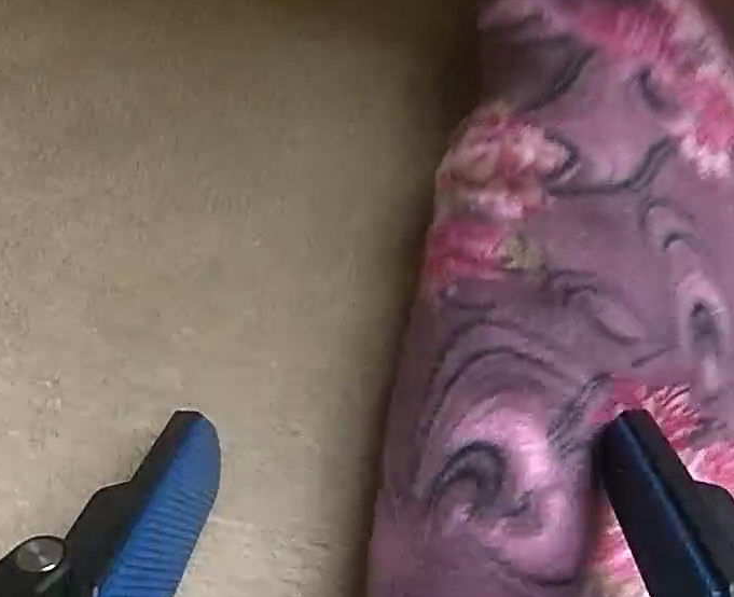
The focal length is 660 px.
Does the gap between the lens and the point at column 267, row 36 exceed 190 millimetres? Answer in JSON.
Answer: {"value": false}
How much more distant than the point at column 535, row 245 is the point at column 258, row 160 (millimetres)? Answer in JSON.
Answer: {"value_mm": 27}
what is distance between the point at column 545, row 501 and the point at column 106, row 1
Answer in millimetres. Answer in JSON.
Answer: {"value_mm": 146}
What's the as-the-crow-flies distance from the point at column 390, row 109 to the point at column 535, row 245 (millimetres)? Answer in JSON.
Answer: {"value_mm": 60}
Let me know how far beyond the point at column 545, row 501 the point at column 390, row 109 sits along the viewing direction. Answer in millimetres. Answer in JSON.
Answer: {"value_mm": 53}
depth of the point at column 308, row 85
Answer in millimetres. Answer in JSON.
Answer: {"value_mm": 155}
